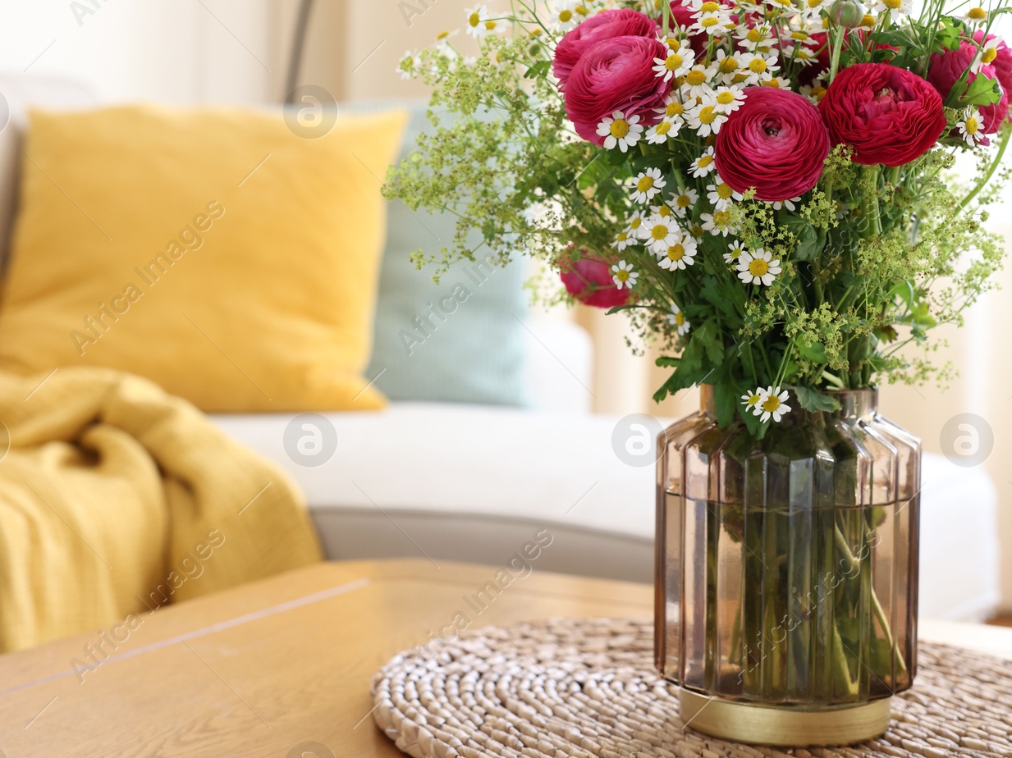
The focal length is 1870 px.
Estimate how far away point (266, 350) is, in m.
2.191
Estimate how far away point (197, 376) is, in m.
2.169
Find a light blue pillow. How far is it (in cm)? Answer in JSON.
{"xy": [446, 313], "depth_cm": 235.5}
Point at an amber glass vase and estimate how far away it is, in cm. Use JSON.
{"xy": [788, 572], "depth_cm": 107.3}
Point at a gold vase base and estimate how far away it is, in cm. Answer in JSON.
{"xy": [783, 720], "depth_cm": 108.9}
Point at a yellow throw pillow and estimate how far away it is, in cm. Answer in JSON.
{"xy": [199, 252], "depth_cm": 222.1}
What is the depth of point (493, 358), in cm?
235.7
